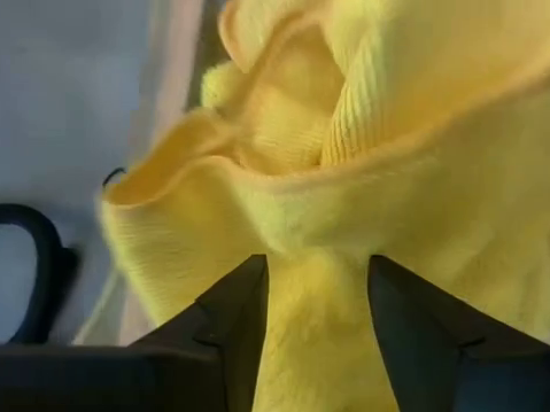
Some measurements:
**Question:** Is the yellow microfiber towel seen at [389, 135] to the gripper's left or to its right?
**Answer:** right

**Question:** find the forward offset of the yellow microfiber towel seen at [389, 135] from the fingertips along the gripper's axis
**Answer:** 0.018 m

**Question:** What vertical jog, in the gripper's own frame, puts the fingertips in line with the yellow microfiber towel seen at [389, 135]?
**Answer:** up by 0.038 m

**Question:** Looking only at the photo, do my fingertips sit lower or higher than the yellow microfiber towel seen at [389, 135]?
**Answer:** lower

